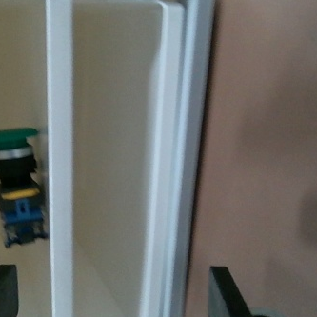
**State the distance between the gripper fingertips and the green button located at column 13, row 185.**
4.9 inches

